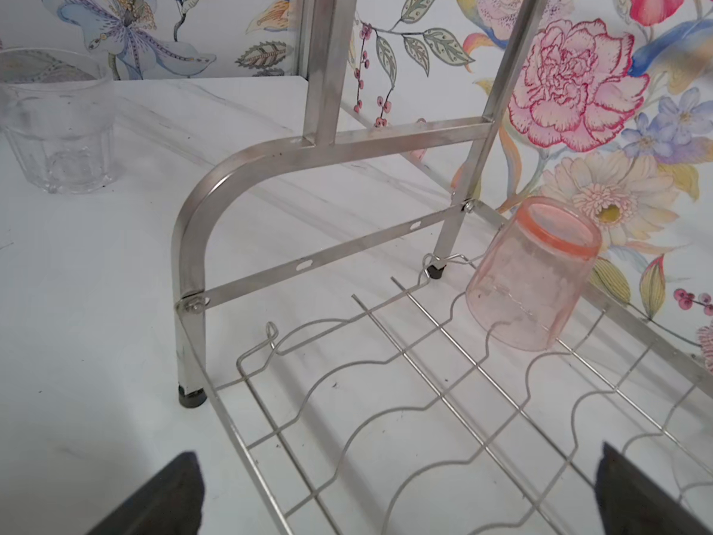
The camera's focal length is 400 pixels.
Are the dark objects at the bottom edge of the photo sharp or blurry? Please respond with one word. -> Blurry
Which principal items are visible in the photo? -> Metal rack, two cups, floral backdrop
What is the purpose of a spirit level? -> Checking whether surfaces are level
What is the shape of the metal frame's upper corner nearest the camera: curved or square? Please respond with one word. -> Curved
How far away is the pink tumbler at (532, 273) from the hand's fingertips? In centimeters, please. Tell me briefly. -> The fingertips are 17.7 cm from the pink tumbler at (532, 273).
